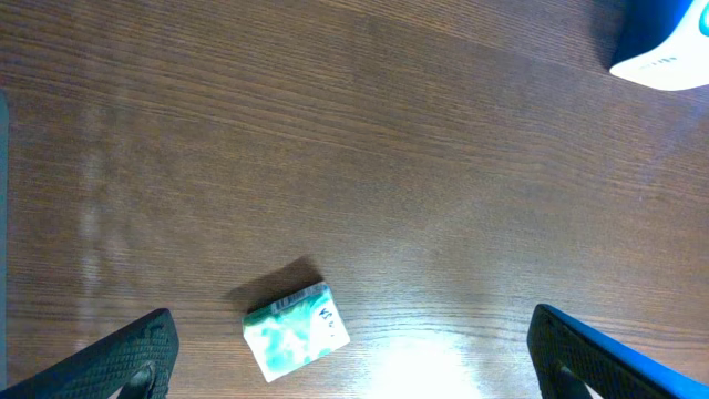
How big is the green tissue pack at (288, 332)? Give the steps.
Physical span ≈ 7.2 cm
Endpoints: (252, 351), (336, 310)
Apparent span = √((336 - 252)² + (351 - 310)²) = 93 px
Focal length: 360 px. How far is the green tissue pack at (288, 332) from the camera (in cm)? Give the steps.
Distance = focal length · physical span / apparent span = 360 · 7.2 / 93 = 27.9 cm
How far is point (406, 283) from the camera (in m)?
0.329
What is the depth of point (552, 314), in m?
0.086
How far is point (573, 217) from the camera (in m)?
0.357
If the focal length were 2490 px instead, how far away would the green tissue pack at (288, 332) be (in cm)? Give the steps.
Distance = focal length · physical span / apparent span = 2490 · 7.2 / 93 = 192.8 cm
